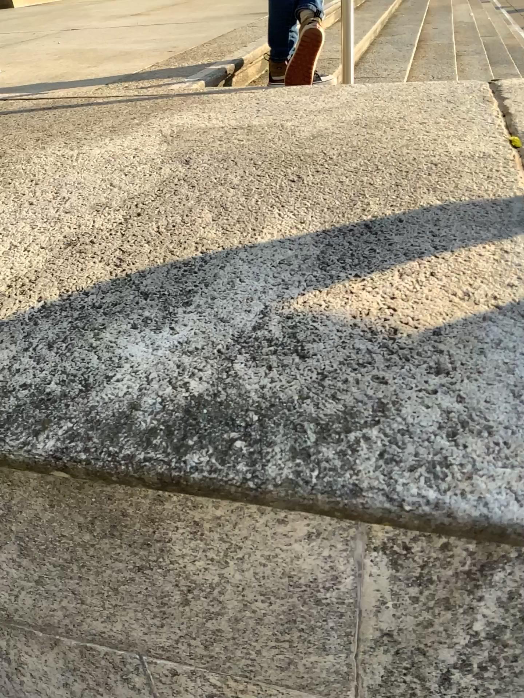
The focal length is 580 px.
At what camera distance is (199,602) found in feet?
2.48

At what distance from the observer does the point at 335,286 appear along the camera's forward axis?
62 cm

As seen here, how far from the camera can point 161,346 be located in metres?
0.57

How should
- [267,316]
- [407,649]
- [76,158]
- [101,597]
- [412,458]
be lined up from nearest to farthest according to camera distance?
1. [412,458]
2. [267,316]
3. [407,649]
4. [101,597]
5. [76,158]

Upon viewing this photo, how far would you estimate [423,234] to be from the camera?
2.32ft

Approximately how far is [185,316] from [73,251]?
9.6 inches

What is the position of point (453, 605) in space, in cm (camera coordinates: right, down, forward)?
(21, 29, 63)

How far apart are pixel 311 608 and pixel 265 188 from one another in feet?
1.91

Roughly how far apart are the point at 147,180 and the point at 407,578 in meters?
0.70

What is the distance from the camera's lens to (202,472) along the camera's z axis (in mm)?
440

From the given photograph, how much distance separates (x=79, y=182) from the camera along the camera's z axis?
97 cm

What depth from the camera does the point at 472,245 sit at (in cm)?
68

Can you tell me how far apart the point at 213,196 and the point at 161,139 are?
0.38 m

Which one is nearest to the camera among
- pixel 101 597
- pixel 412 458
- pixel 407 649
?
pixel 412 458

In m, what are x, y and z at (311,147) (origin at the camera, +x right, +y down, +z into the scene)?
(0.09, -0.34, 1.02)

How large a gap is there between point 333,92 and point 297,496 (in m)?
1.32

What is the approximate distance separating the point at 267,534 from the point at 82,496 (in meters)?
0.23

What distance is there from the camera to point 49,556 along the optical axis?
80 centimetres

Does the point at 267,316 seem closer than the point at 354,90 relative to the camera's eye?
Yes

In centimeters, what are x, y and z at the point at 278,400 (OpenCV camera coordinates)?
(1, 5, 49)

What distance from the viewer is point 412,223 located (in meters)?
0.73

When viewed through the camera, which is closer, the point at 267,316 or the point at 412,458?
the point at 412,458
